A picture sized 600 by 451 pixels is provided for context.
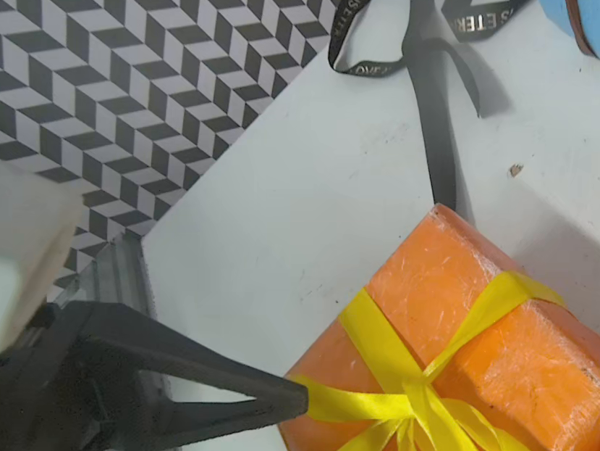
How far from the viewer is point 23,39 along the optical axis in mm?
534

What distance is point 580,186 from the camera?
267mm

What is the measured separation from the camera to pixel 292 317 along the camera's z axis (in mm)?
392

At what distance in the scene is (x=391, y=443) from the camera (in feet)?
0.641

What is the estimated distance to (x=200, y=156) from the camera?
0.627 meters

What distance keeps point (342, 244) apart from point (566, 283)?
0.609ft

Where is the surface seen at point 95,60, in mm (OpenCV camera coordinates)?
(-179, -143, 555)

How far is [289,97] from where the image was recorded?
553 mm

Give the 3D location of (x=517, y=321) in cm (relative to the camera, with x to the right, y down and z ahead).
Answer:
(8.8, 3.7, 18.3)

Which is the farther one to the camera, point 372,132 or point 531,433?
point 372,132

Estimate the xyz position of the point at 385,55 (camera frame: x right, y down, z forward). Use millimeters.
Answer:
(87, -155, 483)

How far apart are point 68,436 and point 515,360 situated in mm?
163

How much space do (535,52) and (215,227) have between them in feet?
1.106

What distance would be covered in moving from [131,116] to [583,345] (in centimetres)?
52.2

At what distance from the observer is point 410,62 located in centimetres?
44.4

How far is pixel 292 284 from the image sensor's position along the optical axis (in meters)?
0.410

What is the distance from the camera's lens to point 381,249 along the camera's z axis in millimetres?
361

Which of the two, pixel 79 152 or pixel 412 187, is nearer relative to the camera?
pixel 412 187

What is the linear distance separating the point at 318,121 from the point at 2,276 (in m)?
0.391

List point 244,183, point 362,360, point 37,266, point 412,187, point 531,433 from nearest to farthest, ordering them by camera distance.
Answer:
point 37,266
point 531,433
point 362,360
point 412,187
point 244,183

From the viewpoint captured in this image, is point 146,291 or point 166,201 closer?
point 146,291

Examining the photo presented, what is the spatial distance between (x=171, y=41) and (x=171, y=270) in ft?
0.699

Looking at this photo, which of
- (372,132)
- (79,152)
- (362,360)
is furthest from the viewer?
(79,152)
